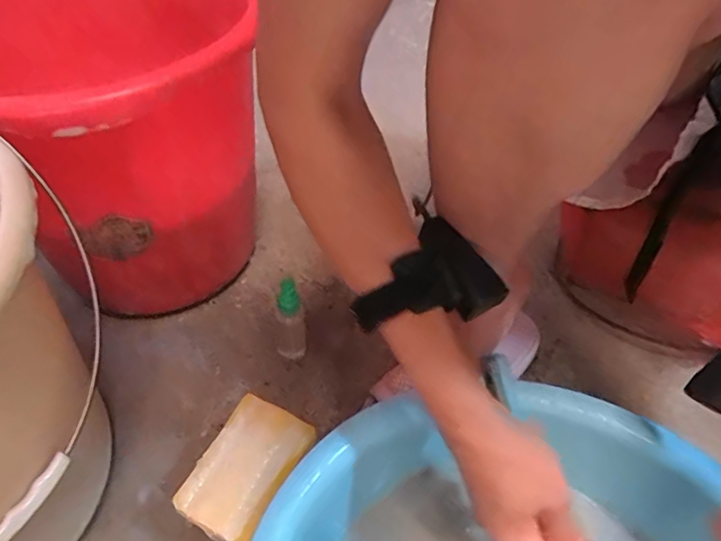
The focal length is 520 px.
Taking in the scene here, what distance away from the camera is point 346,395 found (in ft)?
1.818

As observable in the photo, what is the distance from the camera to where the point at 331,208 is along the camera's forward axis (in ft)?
1.012

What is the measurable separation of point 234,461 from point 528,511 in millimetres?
207

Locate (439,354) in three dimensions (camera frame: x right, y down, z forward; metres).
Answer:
(0.044, 0.049, 0.309)

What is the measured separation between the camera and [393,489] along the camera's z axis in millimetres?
430

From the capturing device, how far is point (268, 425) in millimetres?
405

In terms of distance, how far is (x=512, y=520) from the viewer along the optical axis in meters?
0.309

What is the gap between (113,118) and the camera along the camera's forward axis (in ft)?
1.231

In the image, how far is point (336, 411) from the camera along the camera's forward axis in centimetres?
54.0

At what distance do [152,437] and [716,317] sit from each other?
0.580m

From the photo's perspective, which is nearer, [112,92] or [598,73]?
[598,73]

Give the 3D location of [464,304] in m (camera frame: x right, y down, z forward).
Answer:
(0.066, 0.023, 0.352)

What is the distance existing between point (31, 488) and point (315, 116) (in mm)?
301

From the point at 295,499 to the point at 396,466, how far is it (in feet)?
0.349

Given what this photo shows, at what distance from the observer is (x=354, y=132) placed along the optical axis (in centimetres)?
31.0

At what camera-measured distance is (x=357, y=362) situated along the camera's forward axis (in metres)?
0.582

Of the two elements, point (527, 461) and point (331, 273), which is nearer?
point (527, 461)

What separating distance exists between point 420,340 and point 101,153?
0.282 m

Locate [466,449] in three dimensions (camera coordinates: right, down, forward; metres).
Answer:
(0.062, 0.107, 0.314)

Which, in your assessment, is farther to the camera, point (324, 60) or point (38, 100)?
point (38, 100)

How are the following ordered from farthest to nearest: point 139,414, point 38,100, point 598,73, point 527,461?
point 139,414, point 38,100, point 527,461, point 598,73

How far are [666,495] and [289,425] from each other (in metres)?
0.283

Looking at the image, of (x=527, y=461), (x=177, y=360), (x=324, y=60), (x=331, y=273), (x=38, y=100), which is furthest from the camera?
(x=331, y=273)
